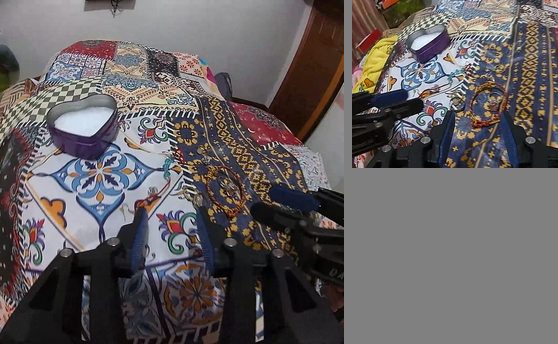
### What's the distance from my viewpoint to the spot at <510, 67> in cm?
The spot at <510, 67> has a depth from the camera of 21.8 cm.

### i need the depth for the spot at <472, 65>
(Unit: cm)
From the lens, the spot at <472, 65> is about 24.6 cm away.

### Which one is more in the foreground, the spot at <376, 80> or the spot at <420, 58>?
Between the spot at <420, 58> and the spot at <376, 80>, the nearer to the camera turns out to be the spot at <420, 58>.

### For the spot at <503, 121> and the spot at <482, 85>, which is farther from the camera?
Ranking the spot at <503, 121> and the spot at <482, 85> by depth, the farther comes out as the spot at <482, 85>.

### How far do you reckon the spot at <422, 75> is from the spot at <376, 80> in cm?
The Euclidean distance from the spot at <422, 75> to the spot at <376, 80> measures 34.8 cm.

